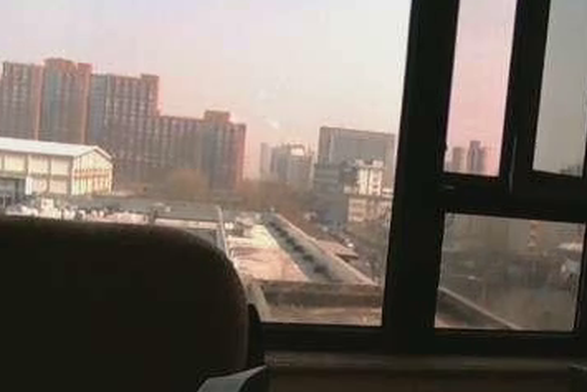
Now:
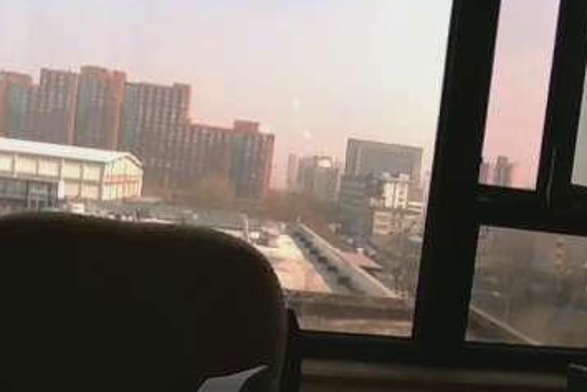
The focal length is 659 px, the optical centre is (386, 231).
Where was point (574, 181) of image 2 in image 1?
[536, 166]
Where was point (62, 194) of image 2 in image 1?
[29, 190]
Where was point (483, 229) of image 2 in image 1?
[449, 216]
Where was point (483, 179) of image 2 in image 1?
[453, 165]
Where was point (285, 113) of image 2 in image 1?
[253, 104]
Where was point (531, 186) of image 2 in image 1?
[494, 172]
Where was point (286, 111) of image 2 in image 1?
[254, 103]
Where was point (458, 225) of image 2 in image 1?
[423, 214]
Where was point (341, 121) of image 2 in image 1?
[312, 110]
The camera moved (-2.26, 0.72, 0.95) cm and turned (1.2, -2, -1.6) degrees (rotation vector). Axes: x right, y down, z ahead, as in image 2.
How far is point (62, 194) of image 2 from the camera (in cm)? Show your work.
In image 1: (29, 190)
Lens distortion: small
Without the rotation = (29, 190) rotated by (-1.2, 2, 1.6) degrees = (60, 195)
Disparity in x = 60 − 62 = -2 px, too small to triangulate
Depth ≈ 125.2 cm
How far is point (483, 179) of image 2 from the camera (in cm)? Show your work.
In image 1: (453, 165)
Lens distortion: small
Without the rotation = (453, 165) rotated by (-1.2, 2, 1.6) degrees = (478, 181)
Disparity in x = 478 − 483 = -5 px, too small to triangulate
Depth ≈ 149.5 cm
